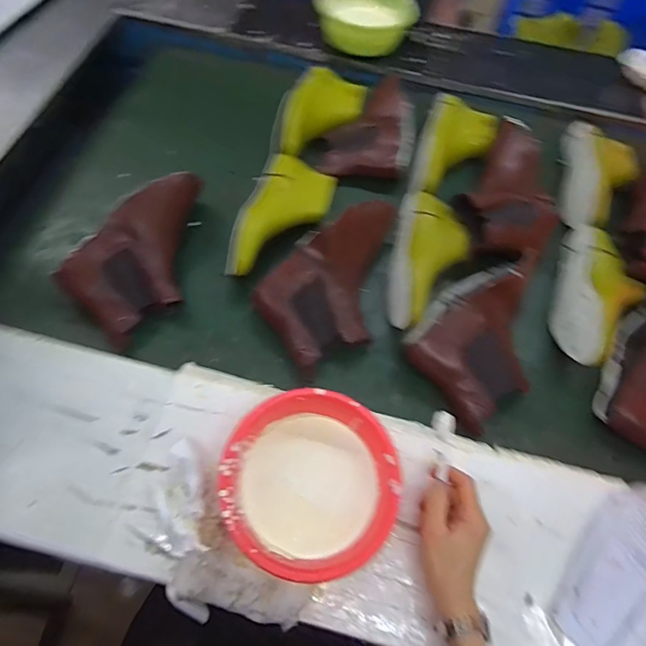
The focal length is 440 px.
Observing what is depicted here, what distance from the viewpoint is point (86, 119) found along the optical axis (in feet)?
3.096

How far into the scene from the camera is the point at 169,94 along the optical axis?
101.9 centimetres

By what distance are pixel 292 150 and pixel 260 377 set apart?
1.400 ft

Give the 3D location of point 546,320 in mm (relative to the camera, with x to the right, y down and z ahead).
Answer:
(360, -4, 706)

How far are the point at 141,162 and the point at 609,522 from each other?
1.145 metres

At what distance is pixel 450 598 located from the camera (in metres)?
0.455

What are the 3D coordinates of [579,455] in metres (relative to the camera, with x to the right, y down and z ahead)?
(0.376, 0.195, 0.645)

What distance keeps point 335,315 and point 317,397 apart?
155 mm

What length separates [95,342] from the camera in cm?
64.0

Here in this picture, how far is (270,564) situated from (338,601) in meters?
0.108

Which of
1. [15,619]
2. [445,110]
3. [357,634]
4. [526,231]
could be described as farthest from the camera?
[15,619]

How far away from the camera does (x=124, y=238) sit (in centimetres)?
64.3

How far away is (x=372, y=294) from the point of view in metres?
0.704

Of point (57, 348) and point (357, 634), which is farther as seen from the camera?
point (57, 348)

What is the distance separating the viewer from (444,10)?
103.4 cm

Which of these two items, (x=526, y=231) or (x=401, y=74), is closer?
(x=526, y=231)

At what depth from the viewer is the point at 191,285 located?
67.9 cm

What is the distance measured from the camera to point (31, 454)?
1.774 ft

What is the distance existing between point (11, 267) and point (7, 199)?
225 mm

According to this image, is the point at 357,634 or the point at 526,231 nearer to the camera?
the point at 357,634

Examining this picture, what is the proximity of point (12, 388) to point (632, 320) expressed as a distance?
2.987ft

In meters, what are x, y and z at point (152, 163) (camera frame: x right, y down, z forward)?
(-0.424, -0.399, 1.094)

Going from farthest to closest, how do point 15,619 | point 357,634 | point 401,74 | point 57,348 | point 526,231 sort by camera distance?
point 15,619
point 401,74
point 526,231
point 57,348
point 357,634
